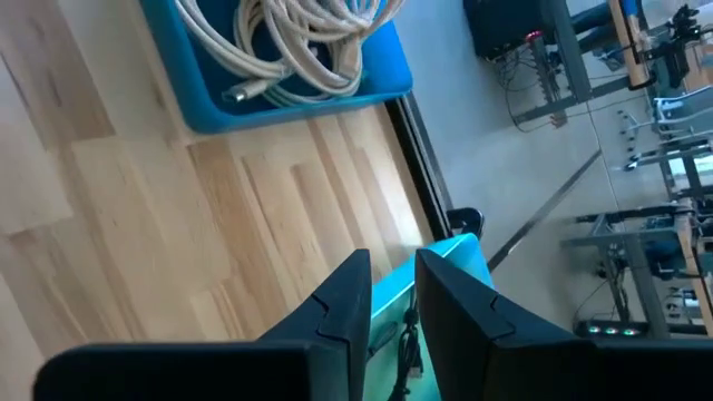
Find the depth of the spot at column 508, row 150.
8.8 ft
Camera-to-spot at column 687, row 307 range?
9.4 ft
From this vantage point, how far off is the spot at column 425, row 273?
0.3 ft
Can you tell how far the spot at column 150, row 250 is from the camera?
0.9 ft
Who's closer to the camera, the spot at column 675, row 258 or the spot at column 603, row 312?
The spot at column 675, row 258
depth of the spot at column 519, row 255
8.2 ft
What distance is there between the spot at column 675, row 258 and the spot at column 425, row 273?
11.6 ft
